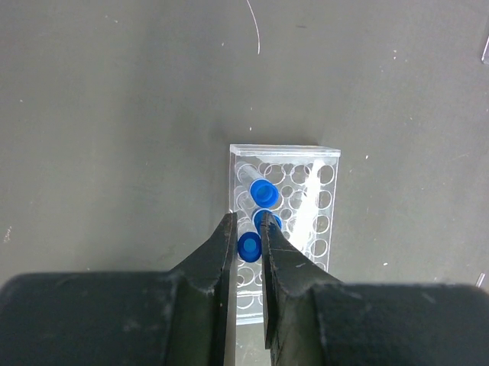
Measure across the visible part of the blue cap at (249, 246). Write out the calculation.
Actual span ≈ 1.3 cm
Edge pixels: (249, 232), (249, 261)
Span in pixels = 261 − 232 = 29 px
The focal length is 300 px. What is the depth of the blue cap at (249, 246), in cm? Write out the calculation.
Distance from the camera = focal length × actual span / span in pixels = 300 × 1.3 / 29 = 13.4 cm
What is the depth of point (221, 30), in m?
0.213
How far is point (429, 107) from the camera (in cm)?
25.9
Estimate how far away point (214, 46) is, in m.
0.214
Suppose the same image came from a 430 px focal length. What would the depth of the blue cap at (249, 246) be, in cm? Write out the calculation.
Distance from the camera = focal length × actual span / span in pixels = 430 × 1.3 / 29 = 19.3 cm
